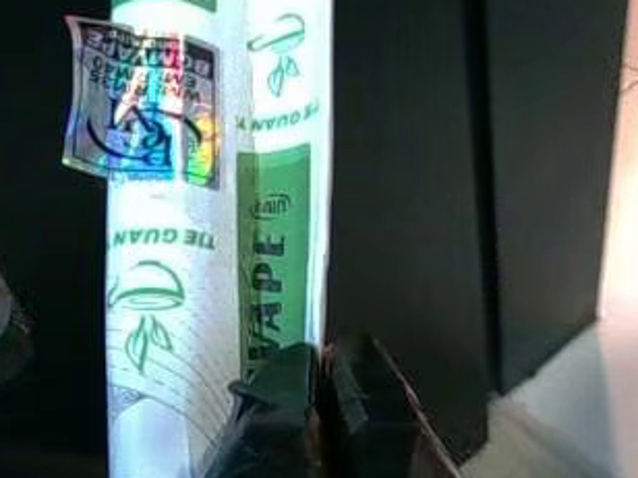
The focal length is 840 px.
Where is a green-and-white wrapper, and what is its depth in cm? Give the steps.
Pixel: (170, 236)
Endpoints: (107, 316), (237, 318)
Size in the image = √((237 - 107)² + (318 - 316)²) = 130 px
True size ≈ 1.8 cm
Distance from the camera = focal length × true size / size in the image = 840 × 1.8 / 130 = 11.6 cm
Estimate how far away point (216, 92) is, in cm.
11.8
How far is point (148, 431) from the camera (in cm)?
10.7
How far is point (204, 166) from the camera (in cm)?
11.6
